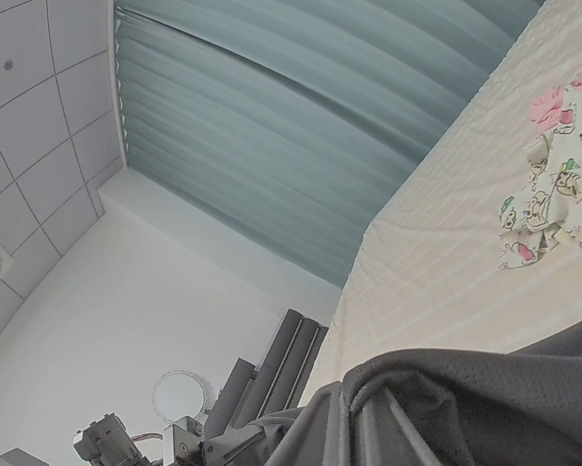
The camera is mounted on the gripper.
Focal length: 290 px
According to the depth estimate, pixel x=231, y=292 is 3.07 m from the camera.
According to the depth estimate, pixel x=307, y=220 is 2.55 m from the camera.
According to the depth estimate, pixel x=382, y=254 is 1.20 m from the camera.
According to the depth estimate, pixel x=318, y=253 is 2.83 m from the camera.
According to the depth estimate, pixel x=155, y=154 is 2.81 m from the camera.
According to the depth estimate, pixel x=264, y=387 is 2.38 m from the camera.
